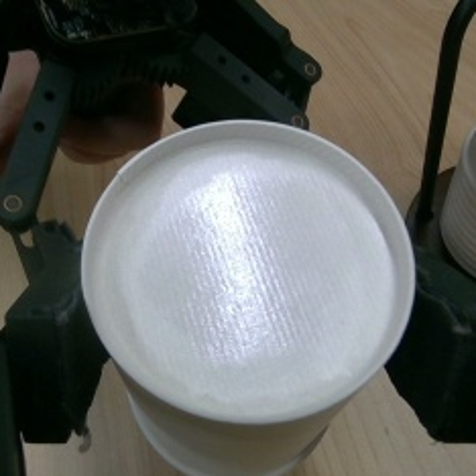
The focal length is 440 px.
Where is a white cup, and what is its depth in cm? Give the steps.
Location: (249, 271)
Edge pixels: (112, 184), (354, 389)
Span in pixels = √((354 - 112)² + (389 - 184)²) = 317 px
Physical span ≈ 5.3 cm
Depth = focal length · physical span / span in pixels = 440 · 5.3 / 317 = 7.4 cm
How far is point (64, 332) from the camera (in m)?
0.069
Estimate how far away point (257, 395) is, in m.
0.066
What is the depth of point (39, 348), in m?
0.069
